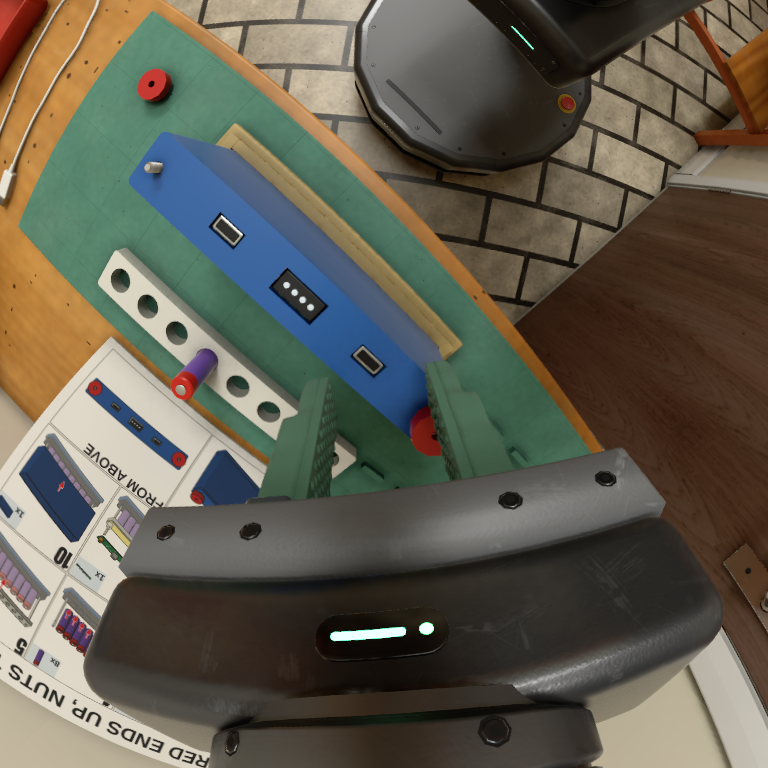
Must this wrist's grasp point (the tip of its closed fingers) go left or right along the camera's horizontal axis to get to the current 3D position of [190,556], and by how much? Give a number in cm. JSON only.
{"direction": "left", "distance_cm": 3.6}

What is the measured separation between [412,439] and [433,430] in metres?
0.011

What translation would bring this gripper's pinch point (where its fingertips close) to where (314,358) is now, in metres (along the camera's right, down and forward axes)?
(-0.053, -0.023, 0.142)

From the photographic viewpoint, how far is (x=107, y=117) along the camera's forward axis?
203mm

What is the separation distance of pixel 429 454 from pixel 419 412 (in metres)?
0.023

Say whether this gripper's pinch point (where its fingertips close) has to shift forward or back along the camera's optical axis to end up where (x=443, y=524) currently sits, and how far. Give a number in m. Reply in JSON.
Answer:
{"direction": "back", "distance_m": 0.098}

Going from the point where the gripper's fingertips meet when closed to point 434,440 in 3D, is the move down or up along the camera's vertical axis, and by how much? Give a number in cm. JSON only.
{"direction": "down", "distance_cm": 2.5}

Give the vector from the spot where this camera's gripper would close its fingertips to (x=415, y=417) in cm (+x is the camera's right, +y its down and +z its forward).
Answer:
(1.7, 1.4, 2.9)

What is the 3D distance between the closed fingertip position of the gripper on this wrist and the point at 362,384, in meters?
0.029

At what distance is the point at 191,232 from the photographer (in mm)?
154

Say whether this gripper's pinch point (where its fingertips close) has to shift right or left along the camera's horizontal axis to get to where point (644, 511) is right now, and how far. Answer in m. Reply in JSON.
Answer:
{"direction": "right", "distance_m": 0.050}

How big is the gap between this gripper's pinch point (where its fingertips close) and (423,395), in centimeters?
3.8

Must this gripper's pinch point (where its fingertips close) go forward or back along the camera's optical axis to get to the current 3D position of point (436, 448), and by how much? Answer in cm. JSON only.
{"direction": "forward", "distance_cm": 3.0}

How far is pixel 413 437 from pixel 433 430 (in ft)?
0.034

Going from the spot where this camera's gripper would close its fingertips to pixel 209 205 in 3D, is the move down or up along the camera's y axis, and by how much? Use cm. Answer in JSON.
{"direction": "up", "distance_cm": 8.2}

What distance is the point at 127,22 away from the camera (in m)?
0.167

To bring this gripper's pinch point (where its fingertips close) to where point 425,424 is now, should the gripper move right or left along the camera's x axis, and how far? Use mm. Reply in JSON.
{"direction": "right", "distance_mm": 22}

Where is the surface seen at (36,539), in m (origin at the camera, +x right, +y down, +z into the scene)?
(-0.261, 0.117, 0.195)

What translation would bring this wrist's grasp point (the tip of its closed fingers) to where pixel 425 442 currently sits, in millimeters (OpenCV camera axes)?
(22, 26, 29)

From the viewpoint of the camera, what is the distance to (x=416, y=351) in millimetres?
209
